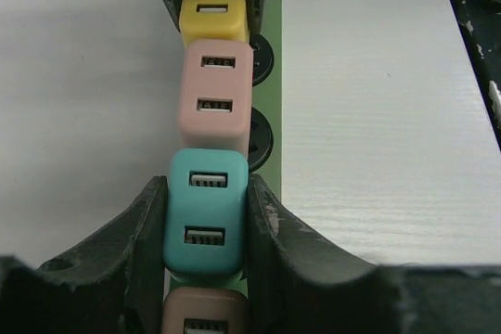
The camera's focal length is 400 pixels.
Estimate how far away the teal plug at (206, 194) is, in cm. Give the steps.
Real span ≈ 3.9 cm
Opposite edges: (201, 276), (210, 149)
Span in the image = √((210 − 201)² + (276 − 149)²) = 127 px
Depth = focal length × real span ÷ span in the image = 400 × 3.9 ÷ 127 = 12.3 cm
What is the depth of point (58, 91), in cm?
23.5
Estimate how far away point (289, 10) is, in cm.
26.0
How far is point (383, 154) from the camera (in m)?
0.22
